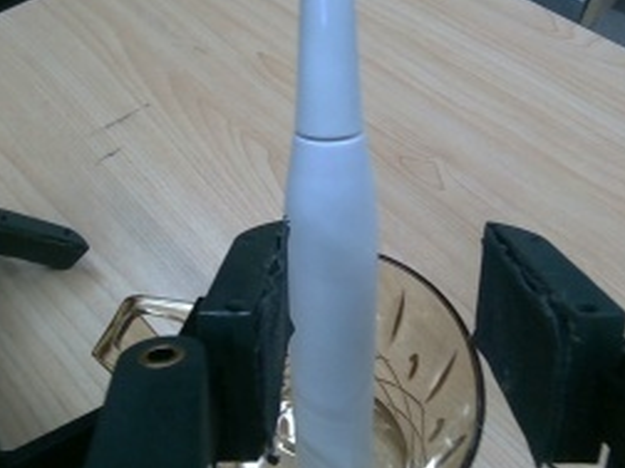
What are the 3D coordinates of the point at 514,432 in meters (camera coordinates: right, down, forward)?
(0.084, 0.083, 0.220)

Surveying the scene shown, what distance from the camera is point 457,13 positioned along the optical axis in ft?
1.240

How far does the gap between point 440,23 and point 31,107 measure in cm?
27.1

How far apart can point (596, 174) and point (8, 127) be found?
340 mm

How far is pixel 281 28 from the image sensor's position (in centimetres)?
37.0

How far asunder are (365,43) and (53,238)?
230 millimetres

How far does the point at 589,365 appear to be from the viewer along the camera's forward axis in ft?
0.225

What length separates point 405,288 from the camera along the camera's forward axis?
15.1 centimetres

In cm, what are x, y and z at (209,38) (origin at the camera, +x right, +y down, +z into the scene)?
(-6.9, -13.2, 36.4)

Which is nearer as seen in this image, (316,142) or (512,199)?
(316,142)

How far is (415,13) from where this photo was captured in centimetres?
37.9

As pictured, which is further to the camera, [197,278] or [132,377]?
[197,278]

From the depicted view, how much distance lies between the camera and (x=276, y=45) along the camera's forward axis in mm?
359

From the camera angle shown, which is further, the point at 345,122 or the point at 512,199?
the point at 512,199

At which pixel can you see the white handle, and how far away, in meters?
(331, 219), 0.102 meters

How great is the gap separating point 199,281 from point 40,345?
0.074 meters

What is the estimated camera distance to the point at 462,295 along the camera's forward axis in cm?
25.5

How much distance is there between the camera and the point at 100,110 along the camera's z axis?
12.91 inches

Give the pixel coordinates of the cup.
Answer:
[422,390]
